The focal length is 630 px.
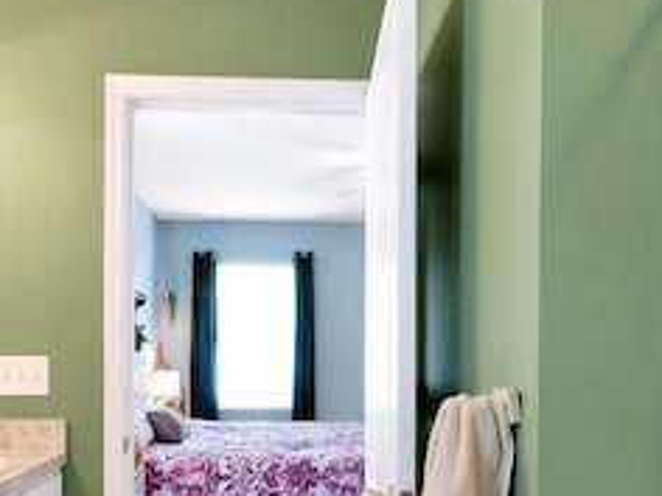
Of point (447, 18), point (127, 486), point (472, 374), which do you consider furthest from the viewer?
point (127, 486)

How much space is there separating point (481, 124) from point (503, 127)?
6.0 inches

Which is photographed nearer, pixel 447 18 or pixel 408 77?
pixel 408 77

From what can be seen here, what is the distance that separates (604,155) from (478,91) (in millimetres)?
423

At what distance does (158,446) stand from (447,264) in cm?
294

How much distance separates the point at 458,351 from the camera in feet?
4.48

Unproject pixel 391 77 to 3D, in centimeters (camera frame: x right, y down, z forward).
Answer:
(12, -32, 141)

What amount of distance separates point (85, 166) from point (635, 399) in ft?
5.79

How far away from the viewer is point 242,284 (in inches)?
261

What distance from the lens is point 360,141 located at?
4306mm

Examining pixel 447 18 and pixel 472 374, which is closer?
pixel 472 374

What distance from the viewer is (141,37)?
2171 millimetres

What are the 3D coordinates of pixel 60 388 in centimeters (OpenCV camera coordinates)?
(-86, 46, 194)

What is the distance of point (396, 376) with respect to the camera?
1.20 meters

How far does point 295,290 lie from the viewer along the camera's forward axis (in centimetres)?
658

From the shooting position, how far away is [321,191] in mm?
5565

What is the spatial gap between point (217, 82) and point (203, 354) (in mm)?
4576

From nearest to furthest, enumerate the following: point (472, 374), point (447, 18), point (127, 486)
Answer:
point (472, 374)
point (447, 18)
point (127, 486)

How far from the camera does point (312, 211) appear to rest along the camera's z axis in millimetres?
6246

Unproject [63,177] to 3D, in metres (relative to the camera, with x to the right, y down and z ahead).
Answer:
(-0.85, -0.19, 2.07)

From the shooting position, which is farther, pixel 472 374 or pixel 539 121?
pixel 472 374

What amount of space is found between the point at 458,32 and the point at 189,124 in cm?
278

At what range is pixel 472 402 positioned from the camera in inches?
38.8
